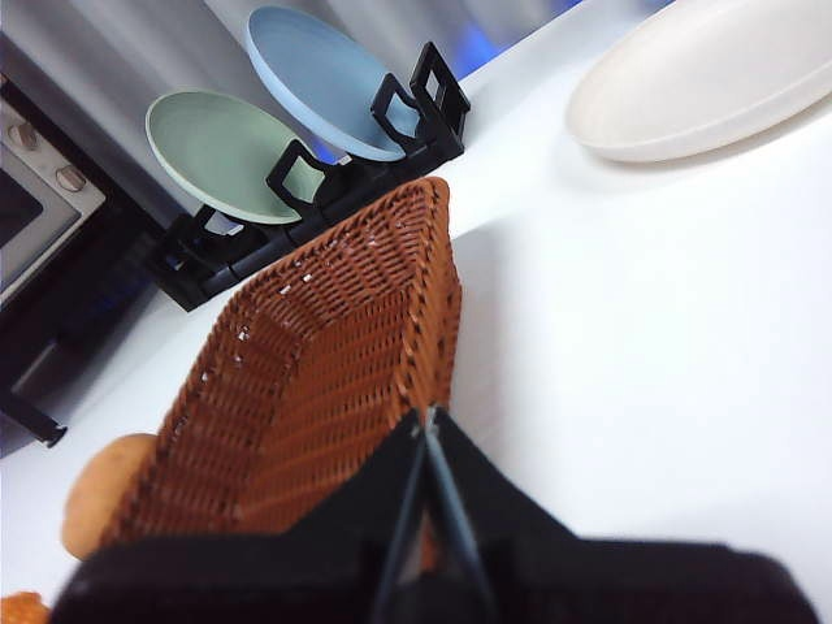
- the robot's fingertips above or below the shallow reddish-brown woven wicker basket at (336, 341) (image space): below
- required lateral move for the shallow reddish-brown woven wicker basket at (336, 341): left
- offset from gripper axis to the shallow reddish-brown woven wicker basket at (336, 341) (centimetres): 6 left, 10 down
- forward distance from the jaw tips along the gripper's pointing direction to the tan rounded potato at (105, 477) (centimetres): 17
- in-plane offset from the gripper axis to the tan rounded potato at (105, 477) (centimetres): 18 left, 13 down
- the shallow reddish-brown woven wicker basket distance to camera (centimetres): 41
